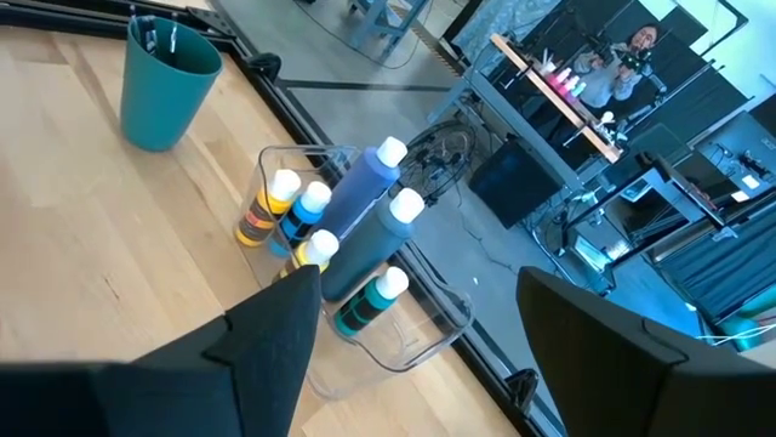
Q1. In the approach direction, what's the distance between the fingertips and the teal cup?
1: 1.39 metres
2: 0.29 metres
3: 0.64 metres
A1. 2

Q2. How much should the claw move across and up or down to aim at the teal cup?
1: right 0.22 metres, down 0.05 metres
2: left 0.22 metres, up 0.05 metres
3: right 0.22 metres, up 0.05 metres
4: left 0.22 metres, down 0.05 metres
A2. 2

